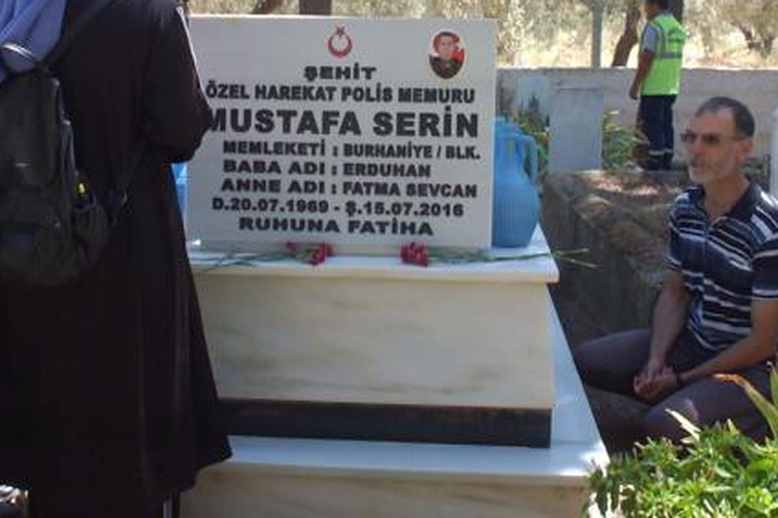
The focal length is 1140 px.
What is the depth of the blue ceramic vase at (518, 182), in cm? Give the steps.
Edges: (517, 124), (514, 248)
Actual span ≈ 34.4 cm
Span in pixels = √((517 - 514)² + (248 - 124)²) = 124 px
Distance = focal length · actual span / span in pixels = 1140 · 34.4 / 124 = 316.3 cm
